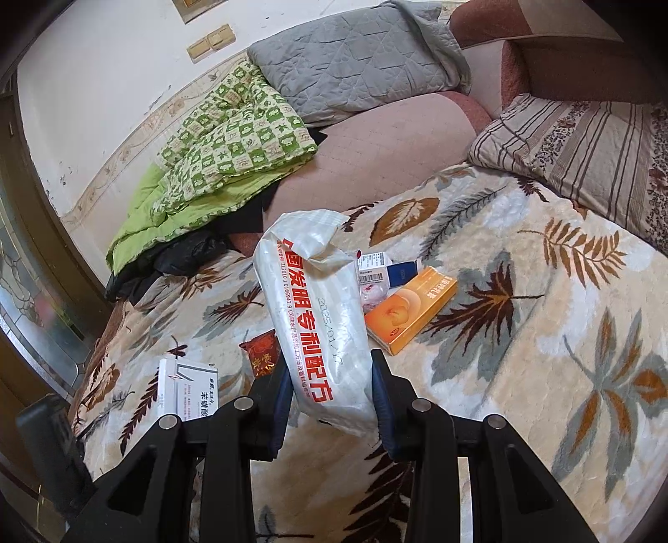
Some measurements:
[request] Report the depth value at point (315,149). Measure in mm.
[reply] Point (315,149) is at a depth of 496 mm.
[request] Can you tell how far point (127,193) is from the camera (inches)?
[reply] Point (127,193) sits 29.7 in from the camera.
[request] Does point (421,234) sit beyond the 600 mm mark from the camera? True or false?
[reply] false
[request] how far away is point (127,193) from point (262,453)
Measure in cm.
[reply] The straight-line distance between point (262,453) and point (127,193) is 115.2 cm.
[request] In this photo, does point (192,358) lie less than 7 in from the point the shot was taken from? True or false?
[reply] false
